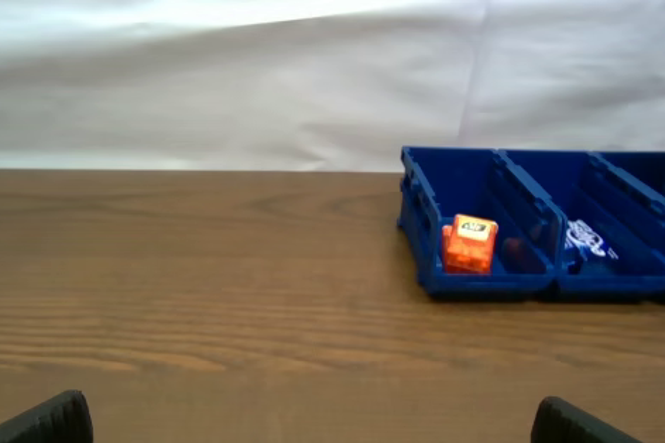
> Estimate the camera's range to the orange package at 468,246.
Approx. 38.8 cm.
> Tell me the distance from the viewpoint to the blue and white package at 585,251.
Approx. 41.3 cm.
